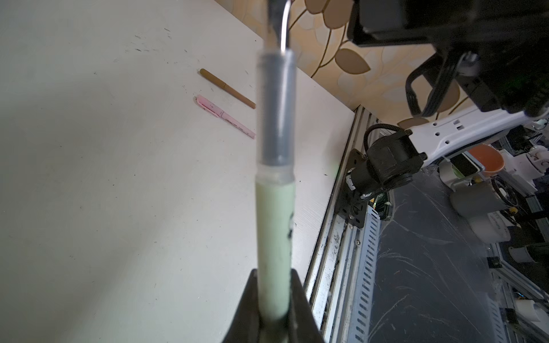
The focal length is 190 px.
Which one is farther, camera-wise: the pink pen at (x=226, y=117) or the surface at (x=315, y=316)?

pink pen at (x=226, y=117)

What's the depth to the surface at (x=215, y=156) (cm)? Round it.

35

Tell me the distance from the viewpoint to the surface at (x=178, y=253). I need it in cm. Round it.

26

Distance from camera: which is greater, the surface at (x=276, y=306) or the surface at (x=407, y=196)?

surface at (x=407, y=196)

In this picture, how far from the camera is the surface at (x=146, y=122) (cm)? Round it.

32

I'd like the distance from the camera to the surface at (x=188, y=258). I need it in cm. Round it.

26

